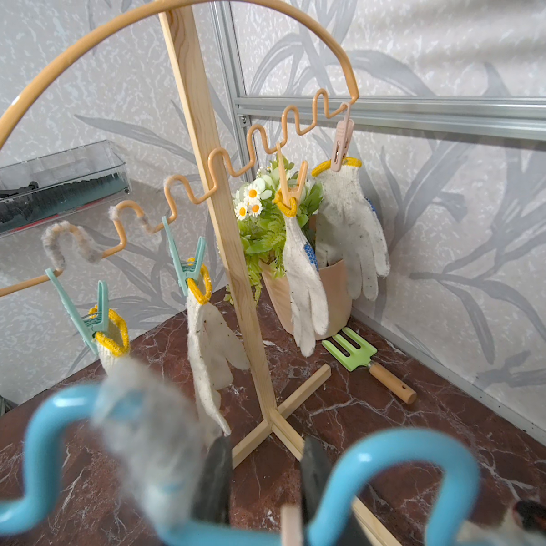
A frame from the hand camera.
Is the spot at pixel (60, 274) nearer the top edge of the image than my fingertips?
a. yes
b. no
a
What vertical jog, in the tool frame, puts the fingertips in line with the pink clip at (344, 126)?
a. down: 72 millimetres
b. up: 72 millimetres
b
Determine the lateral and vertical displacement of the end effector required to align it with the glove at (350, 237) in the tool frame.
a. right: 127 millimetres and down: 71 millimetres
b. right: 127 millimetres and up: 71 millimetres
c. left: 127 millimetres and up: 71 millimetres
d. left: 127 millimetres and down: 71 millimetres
a
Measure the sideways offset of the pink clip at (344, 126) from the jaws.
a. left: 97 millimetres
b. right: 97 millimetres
b
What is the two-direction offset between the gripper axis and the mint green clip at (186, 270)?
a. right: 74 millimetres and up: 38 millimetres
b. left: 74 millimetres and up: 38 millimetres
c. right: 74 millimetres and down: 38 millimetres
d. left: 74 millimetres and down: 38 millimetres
d
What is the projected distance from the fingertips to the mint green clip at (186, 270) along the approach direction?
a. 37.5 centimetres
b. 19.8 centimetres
b
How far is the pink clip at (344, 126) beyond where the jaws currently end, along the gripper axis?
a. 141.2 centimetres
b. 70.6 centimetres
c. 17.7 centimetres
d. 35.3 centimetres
d
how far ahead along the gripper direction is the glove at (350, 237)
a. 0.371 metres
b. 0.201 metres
a
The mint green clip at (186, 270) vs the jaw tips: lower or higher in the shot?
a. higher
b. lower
a
